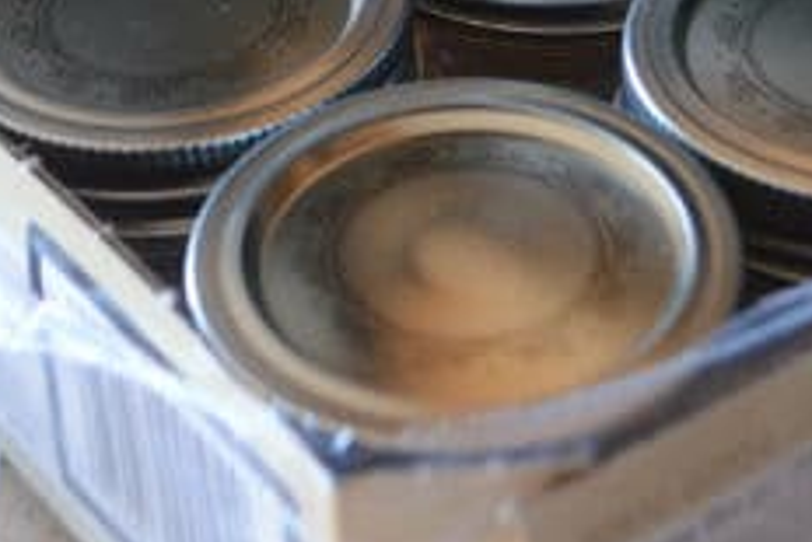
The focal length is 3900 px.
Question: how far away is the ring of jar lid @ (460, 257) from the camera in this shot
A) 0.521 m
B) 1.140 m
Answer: A) 0.521 m

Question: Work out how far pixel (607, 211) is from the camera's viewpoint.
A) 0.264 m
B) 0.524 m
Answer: B) 0.524 m

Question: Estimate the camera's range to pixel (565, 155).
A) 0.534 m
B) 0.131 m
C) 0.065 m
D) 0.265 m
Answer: A) 0.534 m

